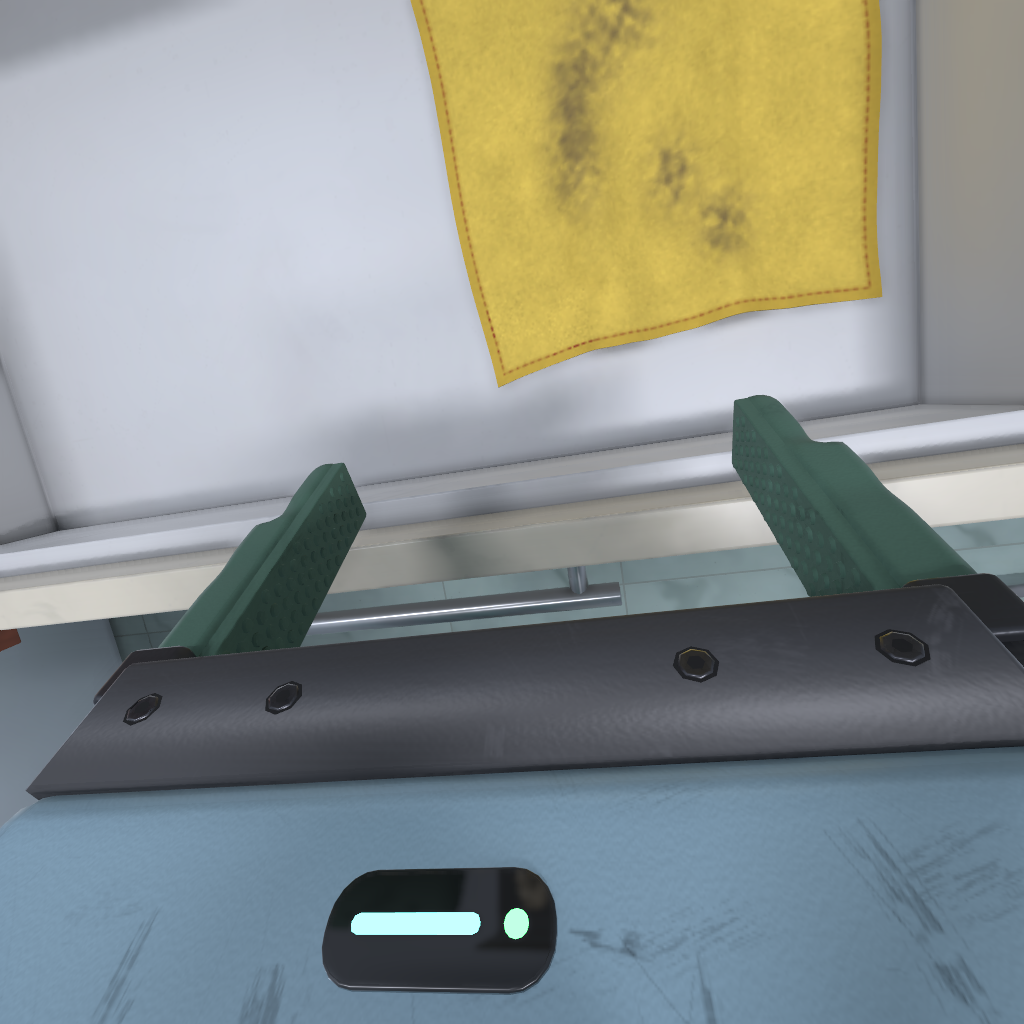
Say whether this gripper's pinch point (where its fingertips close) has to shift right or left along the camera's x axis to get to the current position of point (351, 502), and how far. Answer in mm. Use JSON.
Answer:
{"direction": "left", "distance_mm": 55}

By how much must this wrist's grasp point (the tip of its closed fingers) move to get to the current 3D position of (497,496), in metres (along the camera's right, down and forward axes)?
(-0.012, 0.008, 0.064)

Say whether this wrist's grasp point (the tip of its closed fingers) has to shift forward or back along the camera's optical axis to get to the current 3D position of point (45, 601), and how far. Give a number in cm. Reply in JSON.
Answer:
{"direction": "forward", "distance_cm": 7.1}

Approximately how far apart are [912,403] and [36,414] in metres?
0.501

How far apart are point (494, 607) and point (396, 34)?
28.6 cm

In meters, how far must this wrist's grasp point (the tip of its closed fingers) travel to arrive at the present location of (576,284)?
0.153

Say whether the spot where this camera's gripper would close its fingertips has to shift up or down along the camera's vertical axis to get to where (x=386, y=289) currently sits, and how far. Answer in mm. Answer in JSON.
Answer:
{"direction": "up", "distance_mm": 105}

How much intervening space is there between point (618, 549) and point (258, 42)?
1.025ft

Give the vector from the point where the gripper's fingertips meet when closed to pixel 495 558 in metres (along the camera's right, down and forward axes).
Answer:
(-0.012, 0.032, 0.038)

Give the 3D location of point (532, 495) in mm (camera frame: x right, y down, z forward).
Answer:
(8, -7, 213)

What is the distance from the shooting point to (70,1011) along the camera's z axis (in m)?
0.042

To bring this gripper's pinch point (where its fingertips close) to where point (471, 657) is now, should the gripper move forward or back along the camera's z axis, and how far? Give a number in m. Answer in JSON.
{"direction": "back", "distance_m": 0.087}

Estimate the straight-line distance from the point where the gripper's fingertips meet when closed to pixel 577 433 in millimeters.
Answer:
135

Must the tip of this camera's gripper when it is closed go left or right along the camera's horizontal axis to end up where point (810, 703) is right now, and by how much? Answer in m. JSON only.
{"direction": "right", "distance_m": 0.023}

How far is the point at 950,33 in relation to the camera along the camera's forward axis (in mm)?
206

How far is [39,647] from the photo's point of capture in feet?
3.683

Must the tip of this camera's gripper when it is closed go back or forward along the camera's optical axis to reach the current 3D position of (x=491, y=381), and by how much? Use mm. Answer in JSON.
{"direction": "forward", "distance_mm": 130}

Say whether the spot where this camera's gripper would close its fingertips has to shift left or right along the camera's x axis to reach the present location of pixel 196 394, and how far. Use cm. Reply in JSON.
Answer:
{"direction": "left", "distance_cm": 19.3}

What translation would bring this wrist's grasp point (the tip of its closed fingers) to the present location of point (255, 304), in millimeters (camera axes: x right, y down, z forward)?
(-150, -102, 140)

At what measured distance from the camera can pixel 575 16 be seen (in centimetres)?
24.1
